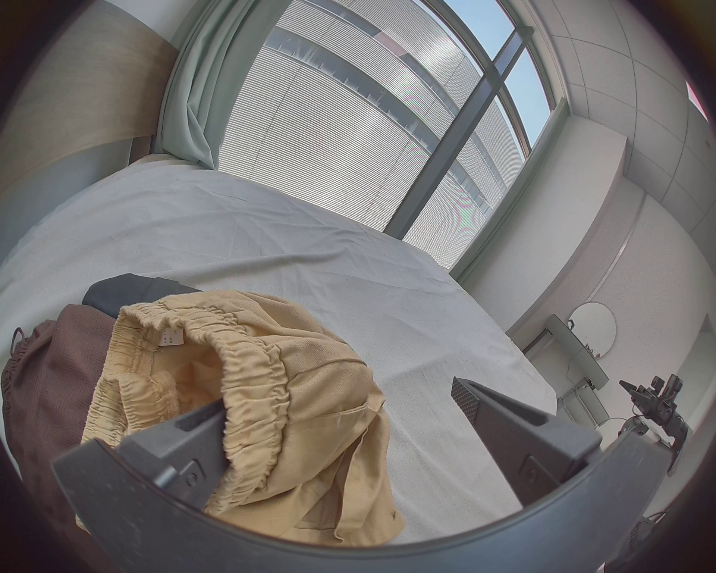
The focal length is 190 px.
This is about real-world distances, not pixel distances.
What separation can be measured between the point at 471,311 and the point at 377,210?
0.936m

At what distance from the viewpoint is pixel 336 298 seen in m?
0.410

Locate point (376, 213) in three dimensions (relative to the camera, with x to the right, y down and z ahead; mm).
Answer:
(141, -544, 1382)

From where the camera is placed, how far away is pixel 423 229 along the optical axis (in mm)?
1550

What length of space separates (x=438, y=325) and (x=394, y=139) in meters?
1.166

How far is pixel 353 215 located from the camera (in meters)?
1.304

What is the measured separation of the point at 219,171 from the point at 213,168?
0.032 m

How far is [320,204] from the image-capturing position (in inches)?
44.87

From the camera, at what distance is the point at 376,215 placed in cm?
139.5

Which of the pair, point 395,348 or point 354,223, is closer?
point 395,348

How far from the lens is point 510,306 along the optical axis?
5.394ft

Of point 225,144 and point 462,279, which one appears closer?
point 225,144

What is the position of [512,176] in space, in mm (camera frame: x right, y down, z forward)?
(1626, -1166, 1516)

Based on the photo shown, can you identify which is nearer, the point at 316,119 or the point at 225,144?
the point at 225,144

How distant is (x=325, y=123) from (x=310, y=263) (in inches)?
34.89

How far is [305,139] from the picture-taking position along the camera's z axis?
33.32 inches

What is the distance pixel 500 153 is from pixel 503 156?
72 millimetres

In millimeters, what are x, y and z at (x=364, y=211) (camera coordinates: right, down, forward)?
(50, -536, 1322)

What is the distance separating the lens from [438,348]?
46.2cm

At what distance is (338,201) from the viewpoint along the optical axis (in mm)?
1186

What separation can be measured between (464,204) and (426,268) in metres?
0.905

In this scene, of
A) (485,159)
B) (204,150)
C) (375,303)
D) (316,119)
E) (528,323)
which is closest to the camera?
(375,303)

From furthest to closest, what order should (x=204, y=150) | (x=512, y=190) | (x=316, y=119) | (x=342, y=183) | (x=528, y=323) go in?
(x=528, y=323)
(x=512, y=190)
(x=342, y=183)
(x=316, y=119)
(x=204, y=150)
